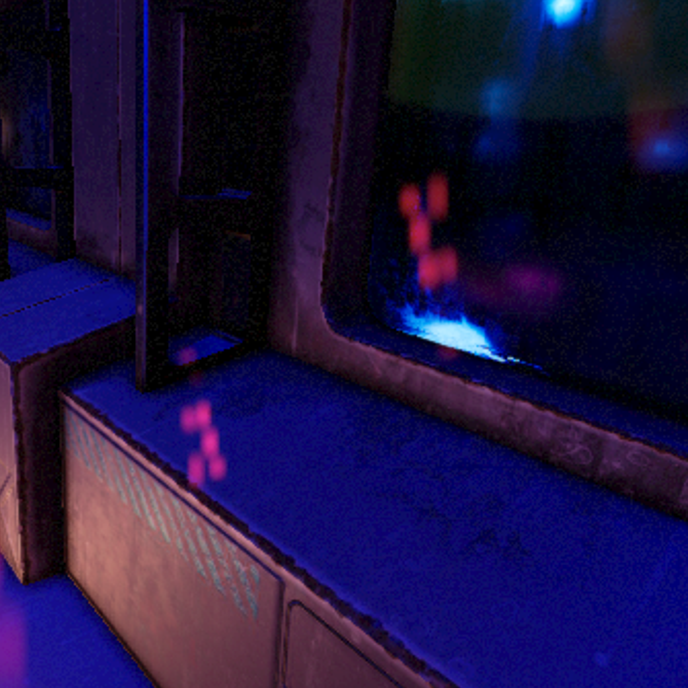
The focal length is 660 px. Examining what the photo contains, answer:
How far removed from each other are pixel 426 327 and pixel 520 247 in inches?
13.8

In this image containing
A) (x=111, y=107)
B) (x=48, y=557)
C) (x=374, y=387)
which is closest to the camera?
(x=374, y=387)

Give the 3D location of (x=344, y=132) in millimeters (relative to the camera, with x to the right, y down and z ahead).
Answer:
(-5, -555, 1741)

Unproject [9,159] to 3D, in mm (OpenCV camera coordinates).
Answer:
(-2137, -1173, 4058)

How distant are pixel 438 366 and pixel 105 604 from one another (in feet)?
4.00

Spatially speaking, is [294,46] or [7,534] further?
[7,534]

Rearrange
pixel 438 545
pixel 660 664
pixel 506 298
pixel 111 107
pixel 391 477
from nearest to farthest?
pixel 660 664 → pixel 438 545 → pixel 391 477 → pixel 506 298 → pixel 111 107

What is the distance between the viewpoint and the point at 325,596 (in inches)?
44.8

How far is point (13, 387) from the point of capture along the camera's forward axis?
73.3 inches

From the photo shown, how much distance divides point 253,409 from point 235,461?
0.73 ft

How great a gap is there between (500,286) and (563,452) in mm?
453

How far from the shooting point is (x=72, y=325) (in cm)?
205

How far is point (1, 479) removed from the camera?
207 cm

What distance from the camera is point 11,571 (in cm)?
210

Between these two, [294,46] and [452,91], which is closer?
[452,91]

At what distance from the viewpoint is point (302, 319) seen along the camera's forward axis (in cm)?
191

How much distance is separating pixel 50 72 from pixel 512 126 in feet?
7.85

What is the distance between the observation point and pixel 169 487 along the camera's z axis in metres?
1.50

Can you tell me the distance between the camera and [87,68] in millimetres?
2449

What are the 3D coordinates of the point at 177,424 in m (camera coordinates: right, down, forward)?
(-0.44, 0.21, 1.69)

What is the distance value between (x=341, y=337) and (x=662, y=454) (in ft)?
2.77

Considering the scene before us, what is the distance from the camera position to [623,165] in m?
1.40

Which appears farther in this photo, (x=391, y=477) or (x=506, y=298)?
(x=506, y=298)
